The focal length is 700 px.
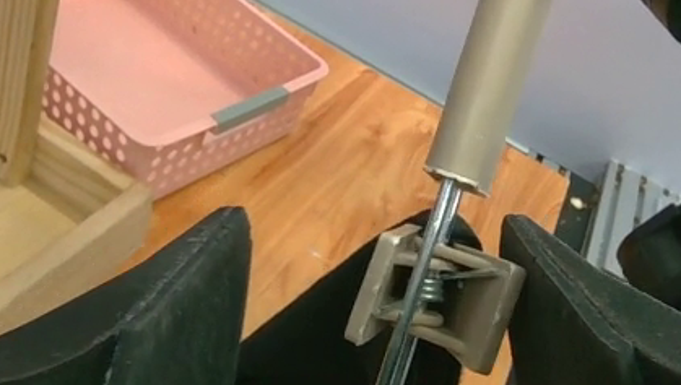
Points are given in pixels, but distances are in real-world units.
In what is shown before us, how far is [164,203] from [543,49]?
47.5 cm

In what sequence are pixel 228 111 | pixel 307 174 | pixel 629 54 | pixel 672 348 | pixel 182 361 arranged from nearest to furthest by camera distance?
pixel 672 348, pixel 182 361, pixel 228 111, pixel 307 174, pixel 629 54

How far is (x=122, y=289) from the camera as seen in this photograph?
10.2 centimetres

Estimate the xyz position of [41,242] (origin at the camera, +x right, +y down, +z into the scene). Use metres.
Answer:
(-0.203, 0.033, 0.491)

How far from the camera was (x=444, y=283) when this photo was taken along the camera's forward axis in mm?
126

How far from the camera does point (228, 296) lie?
132 millimetres

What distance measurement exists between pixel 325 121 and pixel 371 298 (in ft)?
1.914

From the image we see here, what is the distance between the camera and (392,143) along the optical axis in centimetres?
71.0

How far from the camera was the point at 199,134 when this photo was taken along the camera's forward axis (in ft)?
1.660

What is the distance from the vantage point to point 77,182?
1.638 feet

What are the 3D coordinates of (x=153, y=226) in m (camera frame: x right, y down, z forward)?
(-0.139, 0.025, 0.535)

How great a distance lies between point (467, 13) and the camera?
0.816m

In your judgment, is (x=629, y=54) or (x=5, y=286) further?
(x=629, y=54)

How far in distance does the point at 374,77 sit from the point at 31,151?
0.398m

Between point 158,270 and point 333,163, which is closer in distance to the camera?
point 158,270

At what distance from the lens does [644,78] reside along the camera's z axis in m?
0.762

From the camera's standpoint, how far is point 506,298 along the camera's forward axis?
12.3cm

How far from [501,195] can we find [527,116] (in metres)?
0.181

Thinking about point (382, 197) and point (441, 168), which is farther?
point (382, 197)

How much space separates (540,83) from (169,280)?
77.1 cm

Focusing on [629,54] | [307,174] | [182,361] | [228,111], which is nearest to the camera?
[182,361]

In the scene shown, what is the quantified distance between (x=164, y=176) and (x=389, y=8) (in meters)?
0.435

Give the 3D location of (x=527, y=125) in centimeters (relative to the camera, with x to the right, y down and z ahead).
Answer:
(23.0, -8.2, 85.1)
